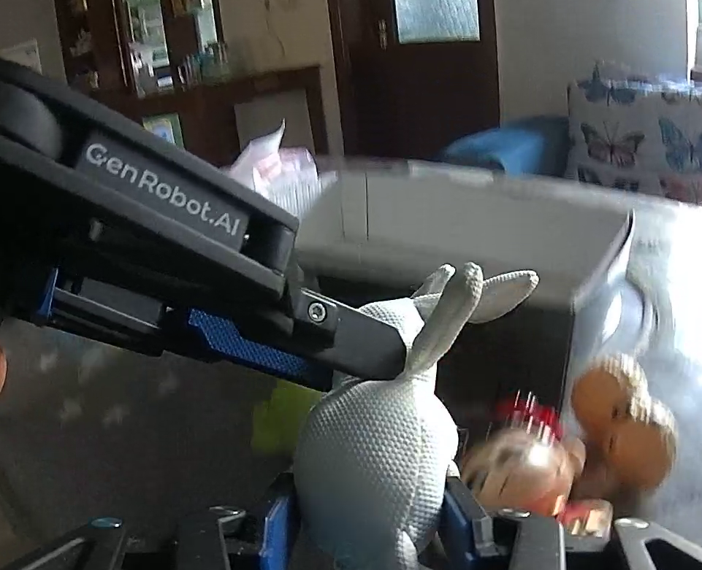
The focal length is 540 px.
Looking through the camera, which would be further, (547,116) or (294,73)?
(294,73)

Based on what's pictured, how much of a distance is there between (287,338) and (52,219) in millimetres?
67

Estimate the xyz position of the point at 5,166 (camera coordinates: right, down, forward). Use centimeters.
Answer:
(-5.9, -2.2, 7.8)

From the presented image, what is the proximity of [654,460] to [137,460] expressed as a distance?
10.63 inches

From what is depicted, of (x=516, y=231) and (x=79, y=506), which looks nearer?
(x=79, y=506)

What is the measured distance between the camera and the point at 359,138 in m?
2.751

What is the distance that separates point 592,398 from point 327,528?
0.169 m

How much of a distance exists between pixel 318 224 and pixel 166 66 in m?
4.102

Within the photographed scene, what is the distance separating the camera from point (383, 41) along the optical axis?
262.0 centimetres

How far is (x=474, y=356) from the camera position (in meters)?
0.277

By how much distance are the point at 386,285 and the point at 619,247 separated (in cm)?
15.4

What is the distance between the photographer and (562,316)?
0.790 ft

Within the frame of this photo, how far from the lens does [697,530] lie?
0.633 feet

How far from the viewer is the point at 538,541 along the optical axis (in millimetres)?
79

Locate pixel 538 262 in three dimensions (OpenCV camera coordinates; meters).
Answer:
(0.153, -0.021, 0.428)

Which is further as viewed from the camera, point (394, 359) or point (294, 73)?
point (294, 73)

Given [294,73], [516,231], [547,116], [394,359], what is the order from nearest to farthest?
[394,359], [516,231], [547,116], [294,73]

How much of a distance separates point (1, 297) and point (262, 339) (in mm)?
69

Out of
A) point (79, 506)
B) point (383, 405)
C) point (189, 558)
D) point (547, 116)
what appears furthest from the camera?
point (547, 116)

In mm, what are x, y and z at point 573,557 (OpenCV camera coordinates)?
(39, 46, 79)

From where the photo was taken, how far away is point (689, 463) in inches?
9.09

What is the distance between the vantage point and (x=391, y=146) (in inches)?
108.05

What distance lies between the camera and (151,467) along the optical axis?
278mm
